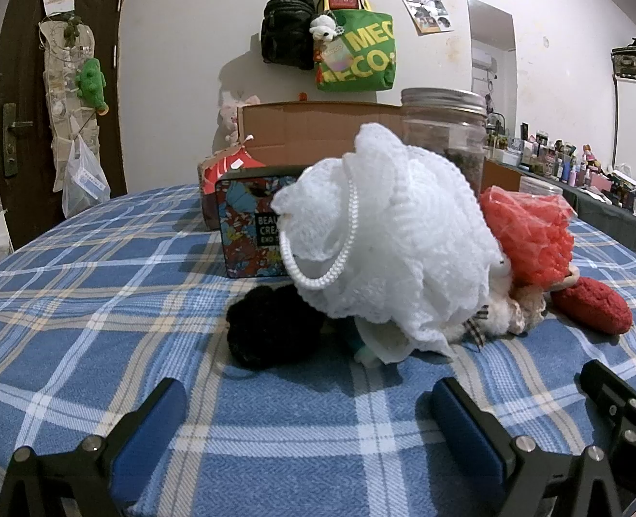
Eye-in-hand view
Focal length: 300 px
Operator: how far away is pixel column 178, row 123 from the camera in this shot
1. 259.7 centimetres 2. 121.8 centimetres 3. 57.1 centimetres
Robot: 2
Operator: I'm trying to figure out if pixel column 134, row 310 or pixel column 213, row 418 is closer to the camera. Which?
1. pixel column 134, row 310 2. pixel column 213, row 418
Robot: 2
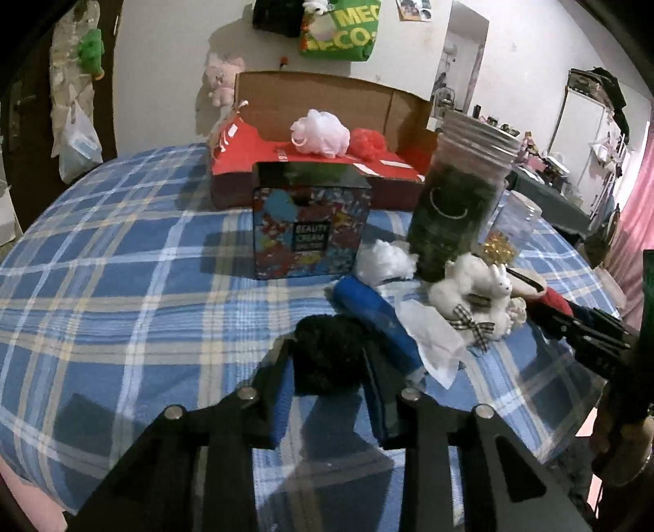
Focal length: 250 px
Operator: how far away is pixel column 283, row 139 from the camera in this shot
1. 19.8 centimetres 2. 40.1 centimetres
Robot: 2
Operator: I'm trying to figure out if pixel column 171, row 249 or pixel column 283, row 413 is closer to the camera. Which?
1. pixel column 283, row 413 2. pixel column 171, row 249
Robot: 1
